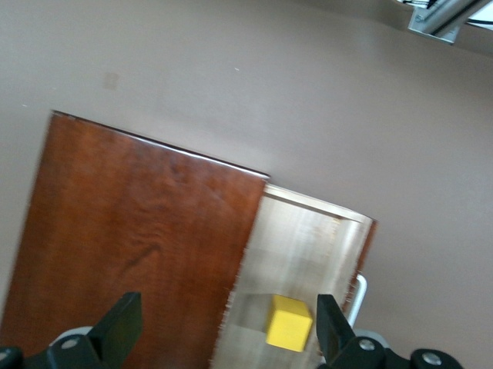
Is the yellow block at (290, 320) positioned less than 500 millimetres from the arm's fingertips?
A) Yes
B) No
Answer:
A
